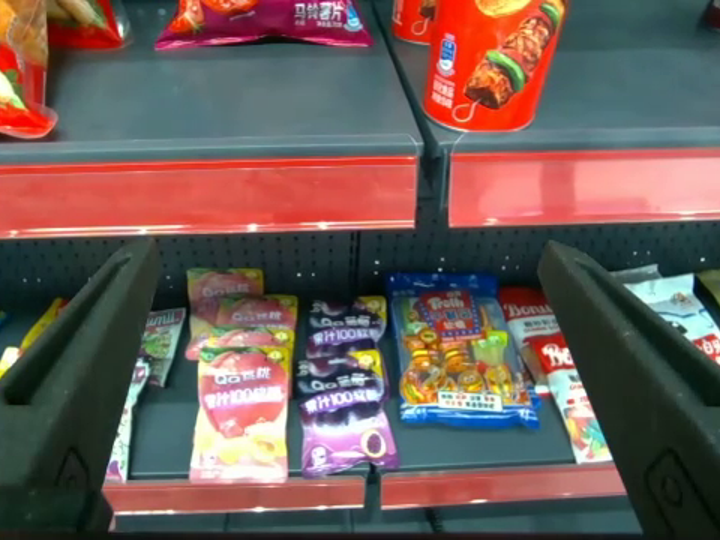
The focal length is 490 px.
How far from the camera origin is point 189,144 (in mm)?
253

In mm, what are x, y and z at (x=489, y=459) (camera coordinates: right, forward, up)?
(149, 575, -221)

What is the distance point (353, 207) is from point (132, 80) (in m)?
0.20

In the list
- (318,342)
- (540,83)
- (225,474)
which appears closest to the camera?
(540,83)

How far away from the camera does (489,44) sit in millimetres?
255

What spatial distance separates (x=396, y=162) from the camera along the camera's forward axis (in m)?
0.26

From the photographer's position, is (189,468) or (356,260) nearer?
(189,468)

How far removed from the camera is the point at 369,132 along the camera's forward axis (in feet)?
0.89

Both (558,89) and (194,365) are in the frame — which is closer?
(558,89)

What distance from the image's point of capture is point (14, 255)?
2.115 feet

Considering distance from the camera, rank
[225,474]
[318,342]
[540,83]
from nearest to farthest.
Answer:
[540,83], [225,474], [318,342]

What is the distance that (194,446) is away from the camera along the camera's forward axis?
555mm

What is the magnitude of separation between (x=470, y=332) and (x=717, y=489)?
60.1 cm

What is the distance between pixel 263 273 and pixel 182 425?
0.807 feet

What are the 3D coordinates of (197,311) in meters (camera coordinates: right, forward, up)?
(-0.244, 0.709, -0.063)

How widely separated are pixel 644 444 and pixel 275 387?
53.3 centimetres

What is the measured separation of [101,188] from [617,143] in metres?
0.27

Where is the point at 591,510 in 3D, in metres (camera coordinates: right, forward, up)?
(0.405, 0.885, -0.425)

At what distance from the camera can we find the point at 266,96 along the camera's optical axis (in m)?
0.31

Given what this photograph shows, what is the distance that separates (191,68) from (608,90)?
28.0 cm

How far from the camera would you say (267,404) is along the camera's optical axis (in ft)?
1.90

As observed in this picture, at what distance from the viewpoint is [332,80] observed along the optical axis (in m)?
0.34
